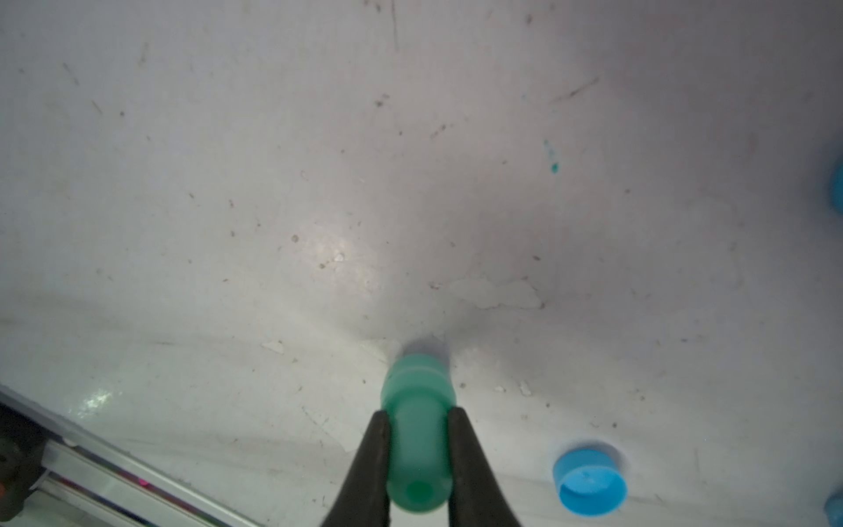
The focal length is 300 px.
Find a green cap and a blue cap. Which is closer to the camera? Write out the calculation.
Green cap: pixel (417, 394), depth ≈ 9.3 cm
Blue cap: pixel (589, 481), depth ≈ 12.5 cm
Comparison: 9.3 < 12.5
Answer: green cap
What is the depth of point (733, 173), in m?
0.089
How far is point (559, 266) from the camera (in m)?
0.102
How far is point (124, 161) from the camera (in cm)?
10.5
